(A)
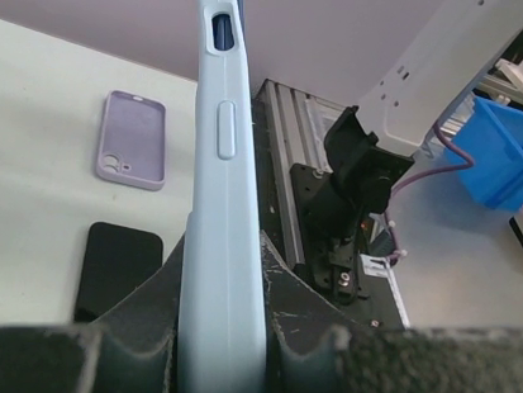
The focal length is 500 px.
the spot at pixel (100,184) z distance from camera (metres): 0.50
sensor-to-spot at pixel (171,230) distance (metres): 0.50
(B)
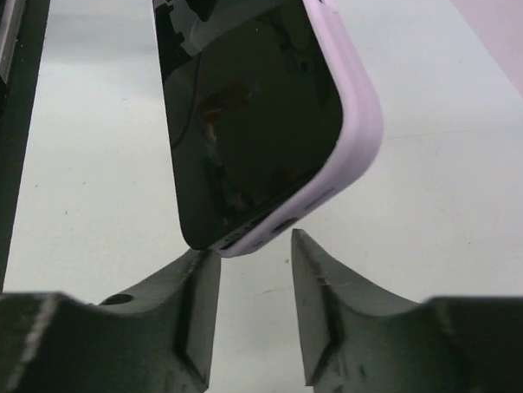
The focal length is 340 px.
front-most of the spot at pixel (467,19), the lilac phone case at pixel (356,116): lilac phone case at pixel (356,116)
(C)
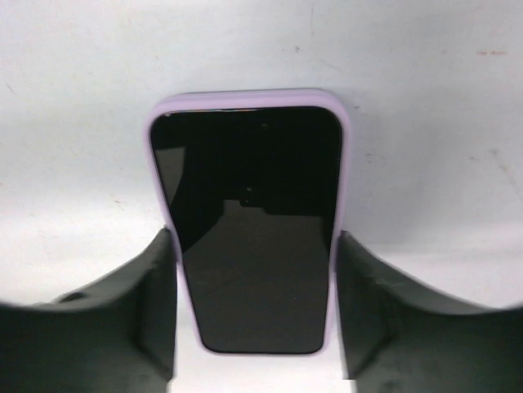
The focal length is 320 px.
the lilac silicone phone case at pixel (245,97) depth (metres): 0.11
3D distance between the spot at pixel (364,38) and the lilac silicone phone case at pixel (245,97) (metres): 0.04
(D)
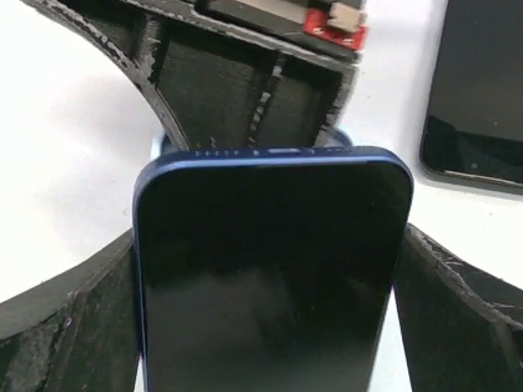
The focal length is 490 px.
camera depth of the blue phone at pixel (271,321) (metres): 0.14
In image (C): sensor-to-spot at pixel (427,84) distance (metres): 0.11
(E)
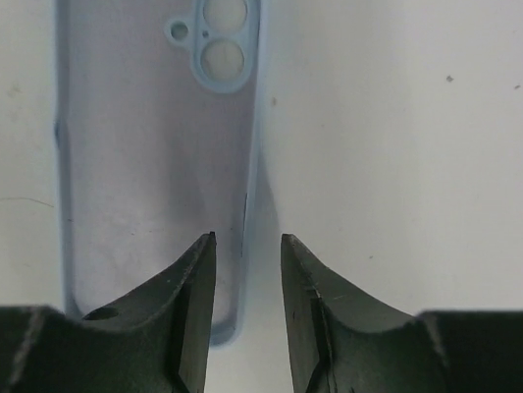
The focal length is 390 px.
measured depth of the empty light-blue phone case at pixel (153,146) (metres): 0.15
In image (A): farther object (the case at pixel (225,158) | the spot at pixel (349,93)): spot at pixel (349,93)
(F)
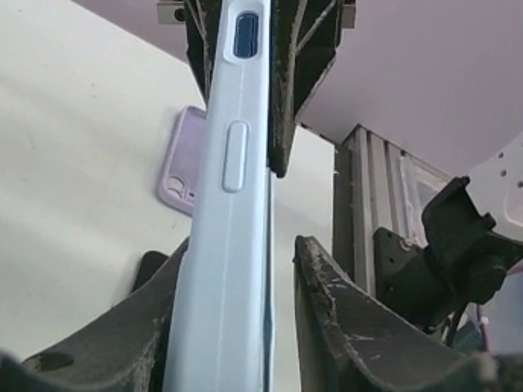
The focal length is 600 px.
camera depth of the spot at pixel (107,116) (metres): 0.57
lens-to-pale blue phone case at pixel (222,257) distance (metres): 0.10
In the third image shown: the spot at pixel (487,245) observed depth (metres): 0.15
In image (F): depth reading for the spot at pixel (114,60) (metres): 0.65
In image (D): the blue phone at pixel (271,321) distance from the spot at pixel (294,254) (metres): 0.02
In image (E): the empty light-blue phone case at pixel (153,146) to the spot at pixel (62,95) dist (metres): 0.04
